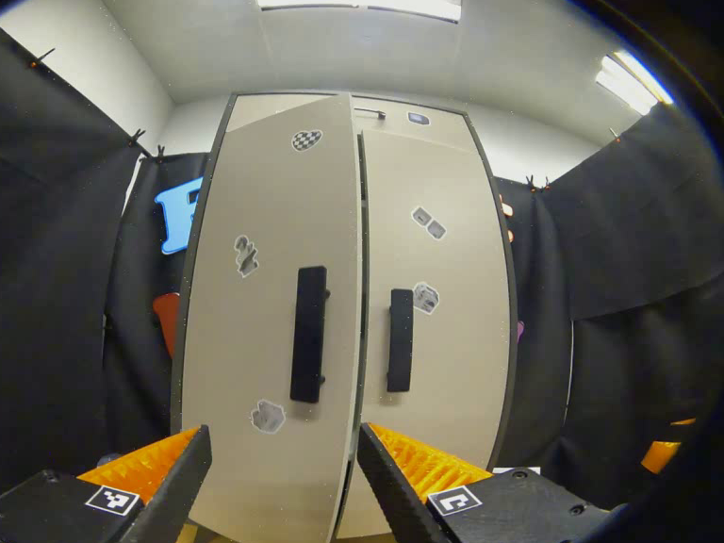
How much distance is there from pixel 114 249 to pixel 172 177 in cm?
41.4

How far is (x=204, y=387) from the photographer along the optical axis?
32.7 cm

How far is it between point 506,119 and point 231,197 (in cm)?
240.0

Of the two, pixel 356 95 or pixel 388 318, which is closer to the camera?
pixel 388 318

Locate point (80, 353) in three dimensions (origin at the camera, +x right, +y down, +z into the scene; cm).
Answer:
(-86.7, 28.2, 60.3)

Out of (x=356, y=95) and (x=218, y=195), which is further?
(x=356, y=95)

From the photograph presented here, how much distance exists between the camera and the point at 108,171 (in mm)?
744

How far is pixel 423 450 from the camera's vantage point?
11.2 cm

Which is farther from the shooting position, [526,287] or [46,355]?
[526,287]

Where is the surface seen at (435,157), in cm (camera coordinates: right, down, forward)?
(13.7, -22.3, 48.7)

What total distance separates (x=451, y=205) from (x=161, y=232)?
1007mm

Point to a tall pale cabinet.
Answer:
[289,111]

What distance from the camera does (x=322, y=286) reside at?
0.322 metres

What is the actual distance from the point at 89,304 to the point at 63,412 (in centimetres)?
42.6

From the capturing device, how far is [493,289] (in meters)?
0.437

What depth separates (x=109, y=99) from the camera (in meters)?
0.902

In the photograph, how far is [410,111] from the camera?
559 mm

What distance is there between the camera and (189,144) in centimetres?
150.8
